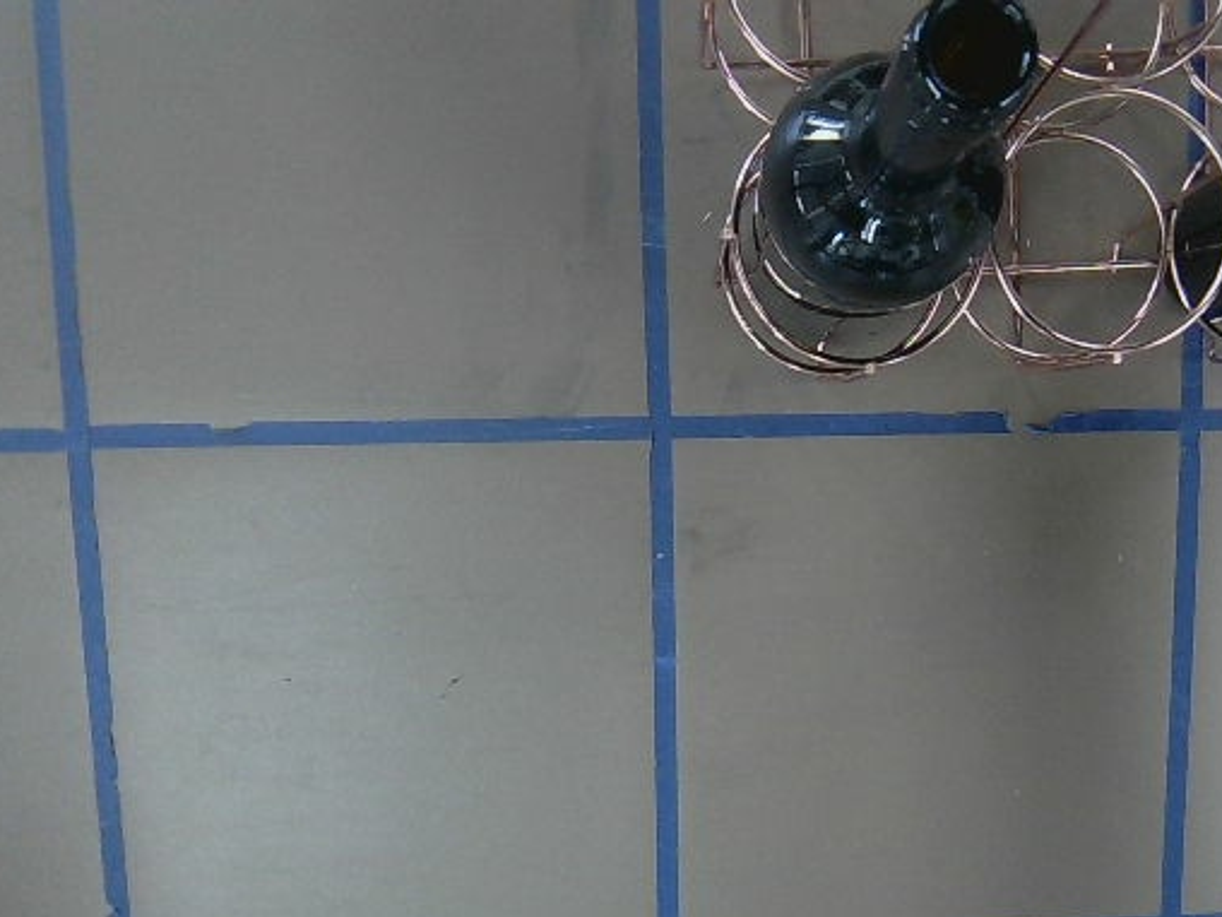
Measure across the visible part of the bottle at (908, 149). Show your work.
Real span ≈ 6.5 cm
Endpoints: (780, 117), (1004, 174)
Span in pixels = sqrt((1004 - 780)^2 + (174 - 117)^2) = 231 px
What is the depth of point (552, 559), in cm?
48.5
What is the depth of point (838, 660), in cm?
49.9
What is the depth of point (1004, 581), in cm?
49.9
